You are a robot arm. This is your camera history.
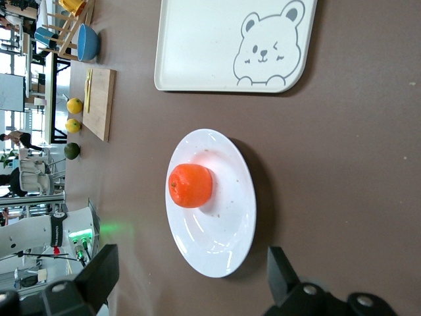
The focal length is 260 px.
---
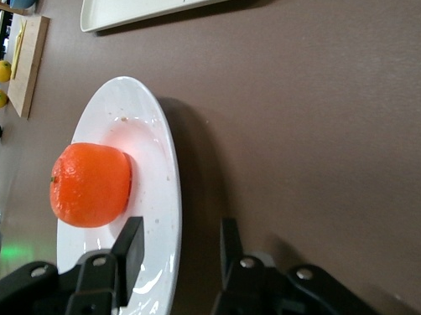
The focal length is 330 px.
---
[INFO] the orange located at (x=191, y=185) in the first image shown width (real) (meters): 0.07
